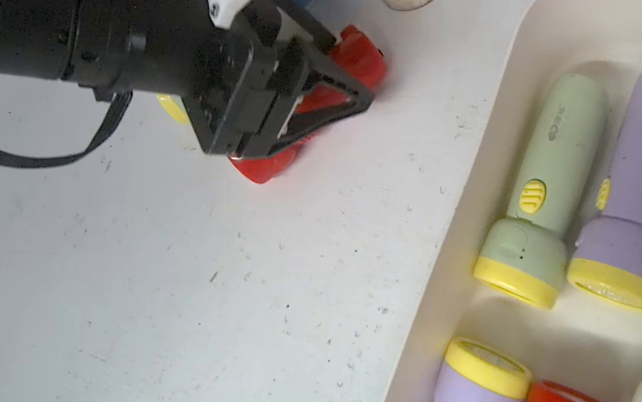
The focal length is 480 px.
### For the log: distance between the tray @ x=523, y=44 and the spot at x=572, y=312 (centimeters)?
14 cm

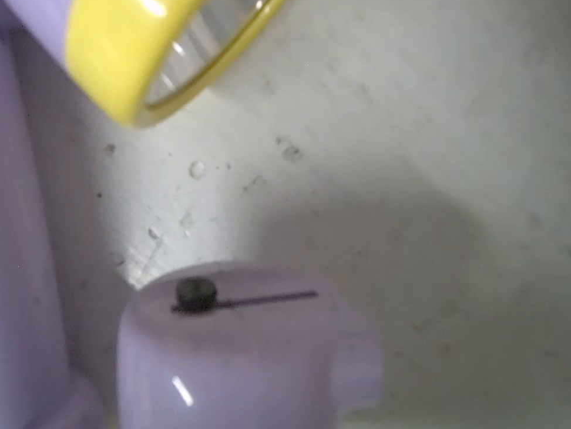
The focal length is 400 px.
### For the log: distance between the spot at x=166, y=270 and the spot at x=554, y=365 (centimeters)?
10 cm

